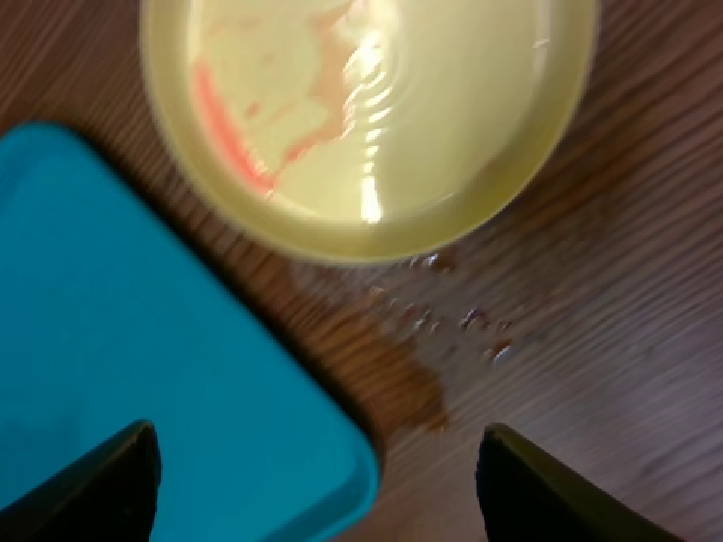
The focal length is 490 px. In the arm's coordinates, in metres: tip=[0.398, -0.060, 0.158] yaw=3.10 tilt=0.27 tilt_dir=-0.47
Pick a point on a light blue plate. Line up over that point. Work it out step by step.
Light blue plate: pixel (71, 331)
Spot straight below the gripper: (394, 250)
Offset right in the image ≈ -0.208 m
Offset up in the image ≈ -0.077 m
Image right, in the arm's axes = (cos(yaw), sin(yaw)) = (cos(3.10), sin(3.10)) = (-0.999, 0.042)
Image up, in the arm's axes = (-sin(yaw), cos(yaw)) = (-0.042, -0.999)
Move = offset right × image right + offset up × image up = -0.208 × (-0.999, 0.042) + (-0.077) × (-0.042, -0.999) = (0.211, 0.068) m
New position = tip + move = (0.398, -0.060) + (0.211, 0.068) = (0.609, 0.008) m
Distance to move = √(0.211² + 0.068²) = 0.222 m
Lined up before moving (within 0.02 m)? 0.222 ≥ 0.02, so no
